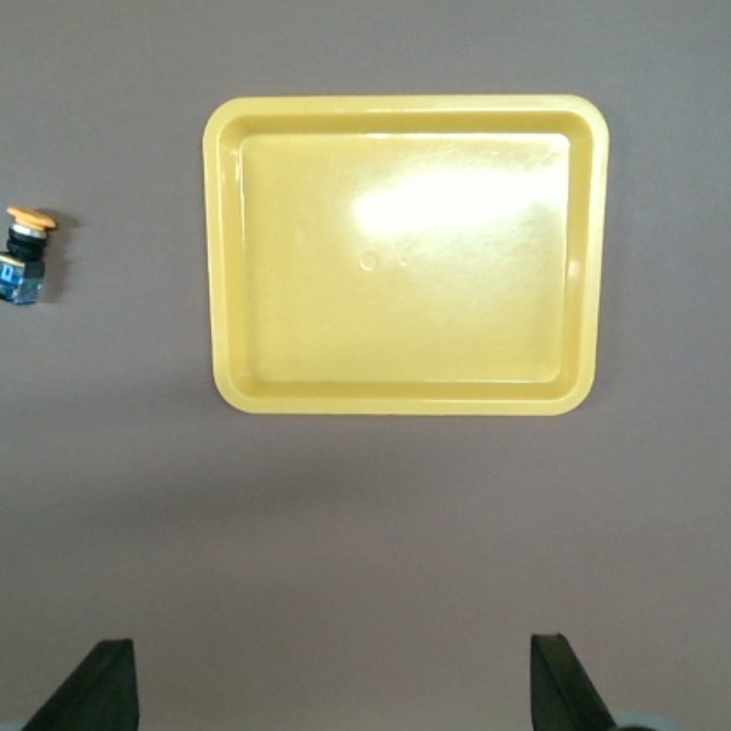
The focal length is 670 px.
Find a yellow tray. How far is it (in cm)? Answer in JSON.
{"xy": [406, 241], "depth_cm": 58.6}
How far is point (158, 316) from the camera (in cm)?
60.8
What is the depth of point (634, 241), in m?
0.576
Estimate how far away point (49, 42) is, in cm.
56.6
